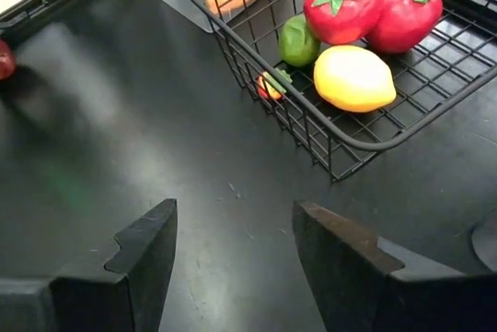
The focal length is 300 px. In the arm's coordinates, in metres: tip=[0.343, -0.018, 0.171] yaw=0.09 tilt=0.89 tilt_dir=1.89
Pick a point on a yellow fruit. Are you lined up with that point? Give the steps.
Yellow fruit: at (353, 79)
Where the gripper would land, going straight down: (282, 280)
Gap right in the picture ≈ 0.085 m
Gap up in the picture ≈ 0.160 m
Picture right, in the arm's axes = (cos(yaw), sin(yaw)) = (cos(0.09), sin(0.09)) = (0.996, 0.090)
Picture up, in the arm's axes = (-sin(yaw), cos(yaw)) = (-0.090, 0.996)
Move = gap right × picture right + gap up × picture up = 0.085 × (0.996, 0.090) + 0.160 × (-0.090, 0.996) = (0.070, 0.167) m
Target = tip + move = (0.343, -0.018) + (0.070, 0.167) = (0.413, 0.149) m
Length of the move = √(0.070² + 0.167²) = 0.181 m
Lined up (within 0.02 m)? 0.181 ≥ 0.02, so no
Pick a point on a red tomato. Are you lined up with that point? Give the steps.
Red tomato: at (342, 19)
Where the gripper would land, going straight down: (282, 280)
Gap right in the picture ≈ 0.080 m
Gap up in the picture ≈ 0.198 m
Picture right, in the arm's axes = (cos(yaw), sin(yaw)) = (cos(0.09), sin(0.09)) = (0.996, 0.090)
Picture up, in the arm's axes = (-sin(yaw), cos(yaw)) = (-0.090, 0.996)
Move = gap right × picture right + gap up × picture up = 0.080 × (0.996, 0.090) + 0.198 × (-0.090, 0.996) = (0.062, 0.204) m
Target = tip + move = (0.343, -0.018) + (0.062, 0.204) = (0.405, 0.186) m
Length of the move = √(0.062² + 0.204²) = 0.213 m
Lined up (within 0.02 m)? 0.213 ≥ 0.02, so no
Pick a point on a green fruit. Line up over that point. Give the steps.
Green fruit: at (298, 41)
Where the gripper would land, going straight down: (282, 280)
Gap right in the picture ≈ 0.044 m
Gap up in the picture ≈ 0.226 m
Picture right, in the arm's axes = (cos(yaw), sin(yaw)) = (cos(0.09), sin(0.09)) = (0.996, 0.090)
Picture up, in the arm's axes = (-sin(yaw), cos(yaw)) = (-0.090, 0.996)
Move = gap right × picture right + gap up × picture up = 0.044 × (0.996, 0.090) + 0.226 × (-0.090, 0.996) = (0.023, 0.229) m
Target = tip + move = (0.343, -0.018) + (0.023, 0.229) = (0.366, 0.211) m
Length of the move = √(0.023² + 0.229²) = 0.230 m
Lined up before the move (within 0.02 m)? 0.230 ≥ 0.02, so no
